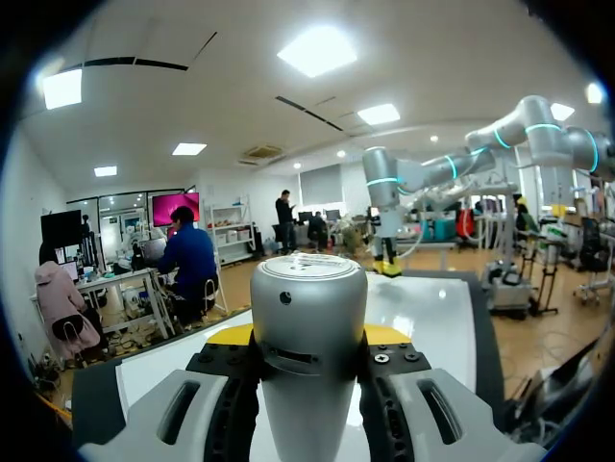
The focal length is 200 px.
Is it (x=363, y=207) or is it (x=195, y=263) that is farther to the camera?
(x=363, y=207)

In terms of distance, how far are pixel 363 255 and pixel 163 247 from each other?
3.614 m

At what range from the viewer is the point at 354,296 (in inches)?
2.99

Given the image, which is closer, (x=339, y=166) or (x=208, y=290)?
(x=208, y=290)

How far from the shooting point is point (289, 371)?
7.1cm

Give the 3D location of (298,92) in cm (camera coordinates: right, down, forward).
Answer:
(-18.2, -187.8, 213.7)

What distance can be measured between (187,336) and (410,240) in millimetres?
1678

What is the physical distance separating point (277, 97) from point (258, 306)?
9.350 feet

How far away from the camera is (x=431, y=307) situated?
17.98 inches

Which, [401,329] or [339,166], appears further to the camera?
[339,166]

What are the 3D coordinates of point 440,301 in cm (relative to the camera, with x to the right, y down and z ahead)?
(36.4, 17.9, 47.6)

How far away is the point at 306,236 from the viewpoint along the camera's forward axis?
18.562 feet

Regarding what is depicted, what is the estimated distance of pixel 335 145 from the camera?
421.2 cm

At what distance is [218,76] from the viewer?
1.500 meters

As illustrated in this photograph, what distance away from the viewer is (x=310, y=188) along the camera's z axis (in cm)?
587.4

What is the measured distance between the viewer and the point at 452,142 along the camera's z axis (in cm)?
354.7

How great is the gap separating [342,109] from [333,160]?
8.350 feet

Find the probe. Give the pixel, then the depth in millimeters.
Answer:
(309, 319), 70 millimeters
